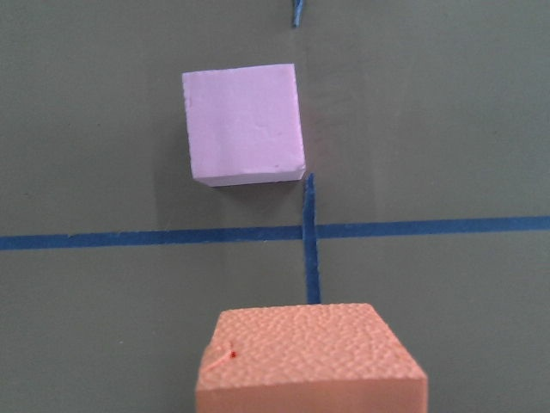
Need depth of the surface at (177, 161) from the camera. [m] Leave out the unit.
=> 0.279
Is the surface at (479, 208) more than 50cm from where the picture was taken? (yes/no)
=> no
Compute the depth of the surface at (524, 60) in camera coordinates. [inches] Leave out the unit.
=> 11.0
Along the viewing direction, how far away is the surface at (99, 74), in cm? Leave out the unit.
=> 28.1
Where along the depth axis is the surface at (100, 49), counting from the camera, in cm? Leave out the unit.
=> 28.1
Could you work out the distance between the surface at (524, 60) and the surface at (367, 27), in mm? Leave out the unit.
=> 113
